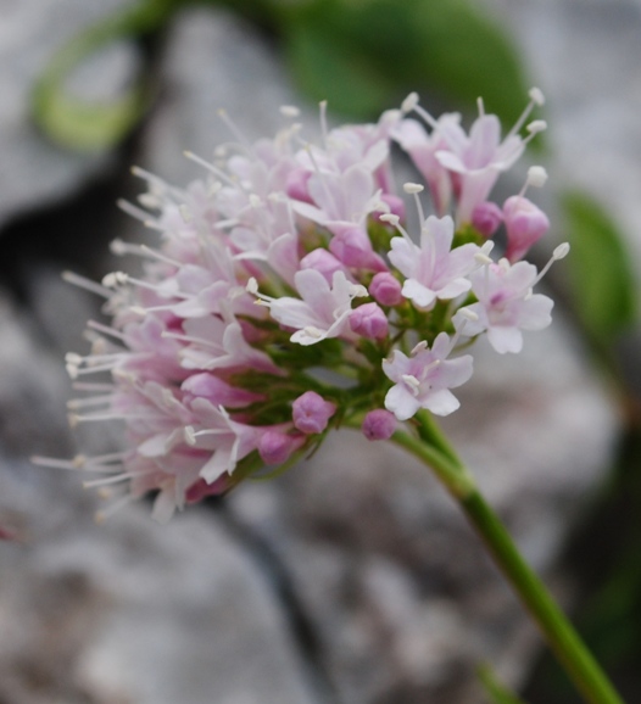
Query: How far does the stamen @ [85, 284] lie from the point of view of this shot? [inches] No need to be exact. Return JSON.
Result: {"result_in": 5}
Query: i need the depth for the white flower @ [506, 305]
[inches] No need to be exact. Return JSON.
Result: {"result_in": 4}
